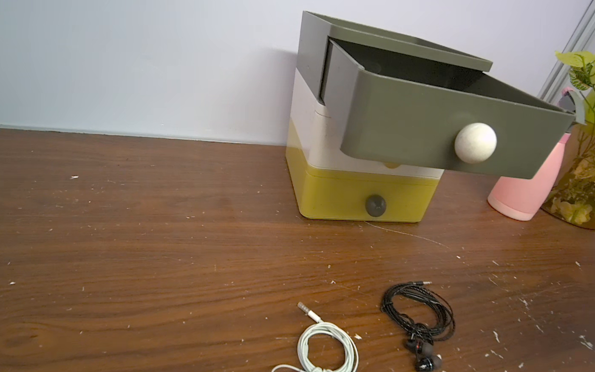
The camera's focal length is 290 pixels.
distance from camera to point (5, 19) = 18.1 inches
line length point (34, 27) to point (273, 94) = 13.9 inches
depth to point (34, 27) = 18.5 inches
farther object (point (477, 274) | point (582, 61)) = point (582, 61)
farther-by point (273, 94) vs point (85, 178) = 7.1 inches
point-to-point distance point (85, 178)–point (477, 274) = 20.9 inches
